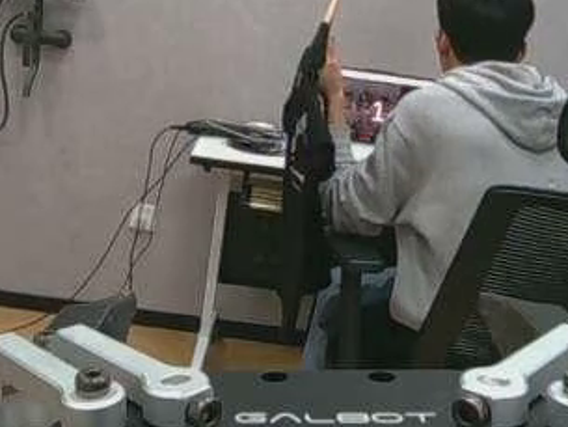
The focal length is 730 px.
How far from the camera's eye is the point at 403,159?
137.8 cm

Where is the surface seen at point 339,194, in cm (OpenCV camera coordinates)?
(11.1, -3.9, 146.5)

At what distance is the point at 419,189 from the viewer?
138.5 cm

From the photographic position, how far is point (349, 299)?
142.4 cm

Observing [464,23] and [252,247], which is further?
[252,247]

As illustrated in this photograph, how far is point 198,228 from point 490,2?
1348mm

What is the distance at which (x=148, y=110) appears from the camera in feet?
7.861

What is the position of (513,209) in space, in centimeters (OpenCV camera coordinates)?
(33.1, -0.7, 106.6)

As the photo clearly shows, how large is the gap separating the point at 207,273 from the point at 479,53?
134.3 cm

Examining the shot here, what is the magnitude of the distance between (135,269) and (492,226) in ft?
5.420

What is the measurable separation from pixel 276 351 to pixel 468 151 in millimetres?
1344

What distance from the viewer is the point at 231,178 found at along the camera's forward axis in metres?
2.185

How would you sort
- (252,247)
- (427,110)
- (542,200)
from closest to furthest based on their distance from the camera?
(542,200) → (427,110) → (252,247)

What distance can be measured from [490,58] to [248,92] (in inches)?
42.42

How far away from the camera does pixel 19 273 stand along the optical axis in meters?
2.550

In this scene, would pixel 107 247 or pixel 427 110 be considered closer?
pixel 427 110

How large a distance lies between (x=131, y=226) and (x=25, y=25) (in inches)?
29.39

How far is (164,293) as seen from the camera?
253.8cm

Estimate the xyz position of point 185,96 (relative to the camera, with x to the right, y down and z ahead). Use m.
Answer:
(-0.324, -0.388, 2.384)

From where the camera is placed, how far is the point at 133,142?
2425 millimetres

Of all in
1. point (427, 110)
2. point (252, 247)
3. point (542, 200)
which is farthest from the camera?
point (252, 247)

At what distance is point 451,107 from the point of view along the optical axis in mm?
1349

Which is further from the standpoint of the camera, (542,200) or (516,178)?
(516,178)
